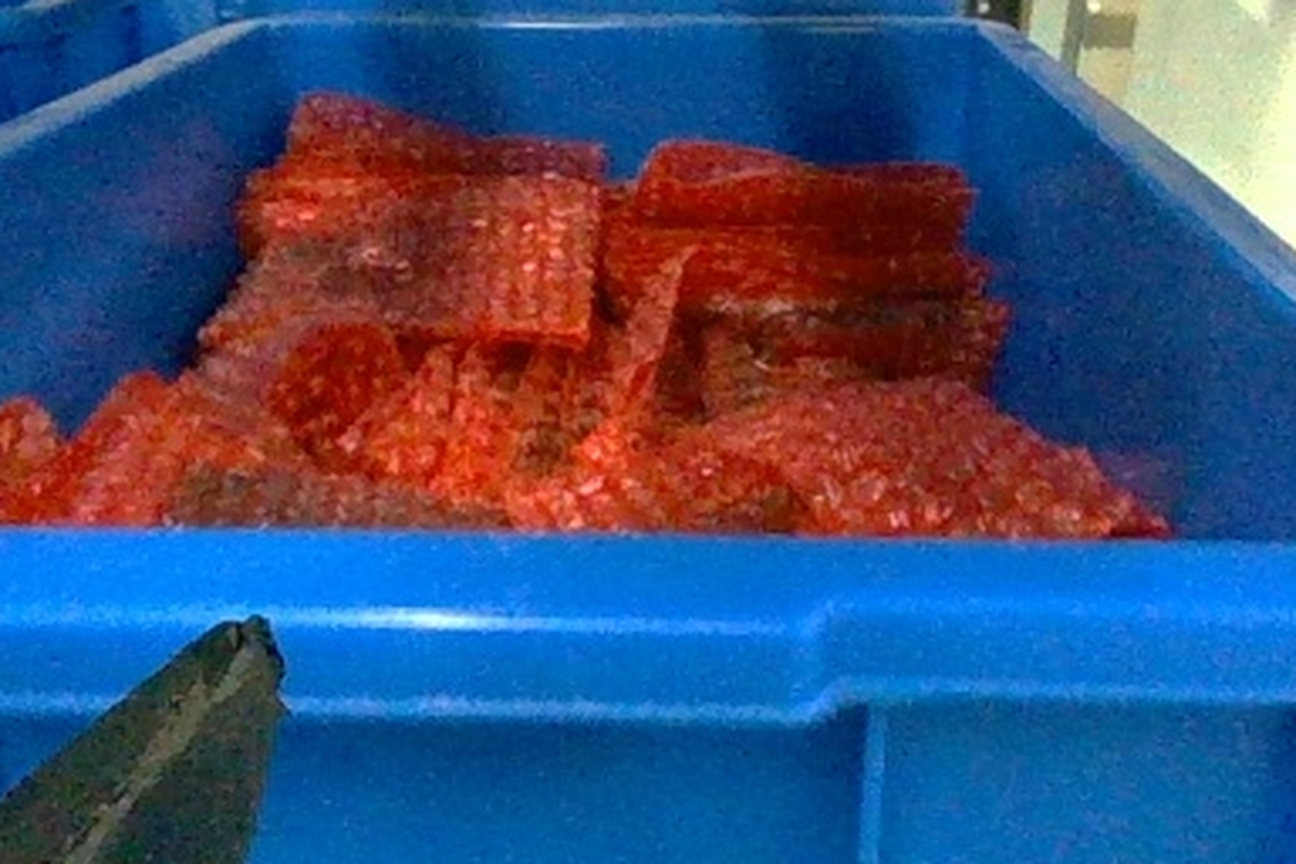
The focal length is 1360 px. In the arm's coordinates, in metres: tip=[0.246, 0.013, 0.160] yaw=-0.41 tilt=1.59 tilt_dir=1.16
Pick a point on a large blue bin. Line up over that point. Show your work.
Large blue bin: at (656, 831)
Spot straight below the gripper: below the picture
Error right in the picture ≈ -0.015 m
Error up in the picture ≈ 0.060 m
Picture right, in the arm's axes = (cos(yaw), sin(yaw)) = (cos(-0.41), sin(-0.41)) = (0.917, -0.399)
Picture up, in the arm's axes = (-sin(yaw), cos(yaw)) = (0.399, 0.917)
Move = error right * picture right + error up * picture up = -0.015 * (0.917, -0.399) + 0.060 * (0.399, 0.917) = (0.010, 0.061) m
Target = tip + move = (0.246, 0.013) + (0.010, 0.061) = (0.256, 0.074) m
Length of the move = sqrt(0.010^2 + 0.061^2) = 0.062 m
Lined up before moving (within 0.02 m)? 0.062 >= 0.02, so no
